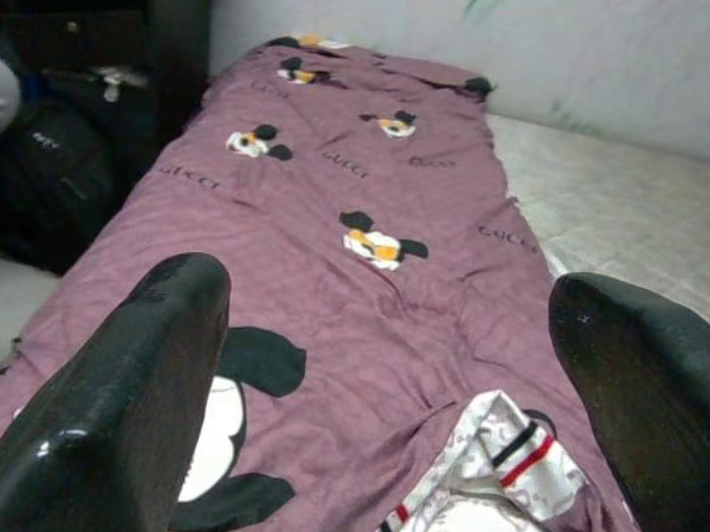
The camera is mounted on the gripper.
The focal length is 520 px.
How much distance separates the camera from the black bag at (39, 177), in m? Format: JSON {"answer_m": 1.009}
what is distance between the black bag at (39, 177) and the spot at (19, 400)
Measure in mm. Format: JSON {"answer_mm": 728}
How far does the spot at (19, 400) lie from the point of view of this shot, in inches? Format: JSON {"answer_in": 17.1}
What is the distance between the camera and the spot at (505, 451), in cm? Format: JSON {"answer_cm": 40.4}
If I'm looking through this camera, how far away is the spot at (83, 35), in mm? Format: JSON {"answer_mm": 1000}
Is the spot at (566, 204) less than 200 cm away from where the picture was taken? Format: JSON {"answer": true}
